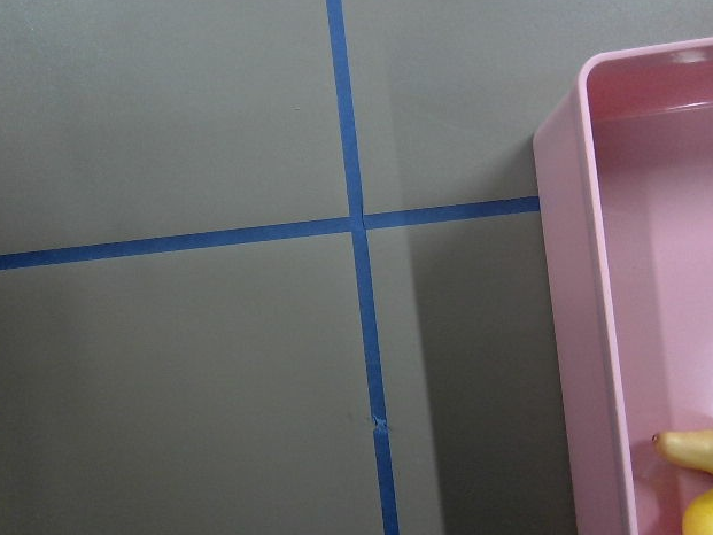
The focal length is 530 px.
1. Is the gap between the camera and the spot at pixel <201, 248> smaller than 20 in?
yes
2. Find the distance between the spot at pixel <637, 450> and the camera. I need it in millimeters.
approximately 345 mm
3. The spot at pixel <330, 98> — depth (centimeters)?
approximately 35.1 cm
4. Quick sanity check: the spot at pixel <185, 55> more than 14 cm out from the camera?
yes
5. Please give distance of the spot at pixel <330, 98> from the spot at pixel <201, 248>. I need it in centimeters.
approximately 13.1 cm
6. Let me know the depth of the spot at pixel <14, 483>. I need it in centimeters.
approximately 36.1 cm
